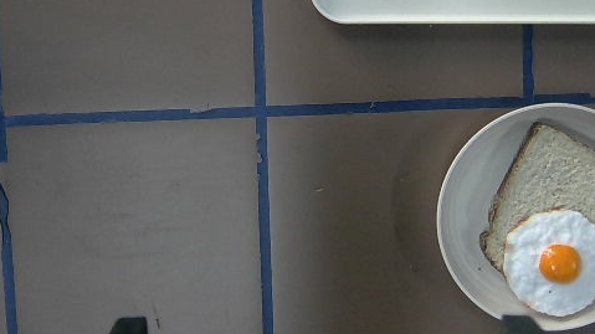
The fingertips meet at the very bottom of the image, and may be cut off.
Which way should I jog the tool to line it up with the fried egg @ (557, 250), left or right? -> Right
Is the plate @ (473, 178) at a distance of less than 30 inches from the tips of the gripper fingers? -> Yes
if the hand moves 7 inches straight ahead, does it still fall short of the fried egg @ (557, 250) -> Yes
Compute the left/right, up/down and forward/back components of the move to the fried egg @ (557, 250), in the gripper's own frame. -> 8.8 inches to the right, 3.3 inches down, 12.6 inches forward
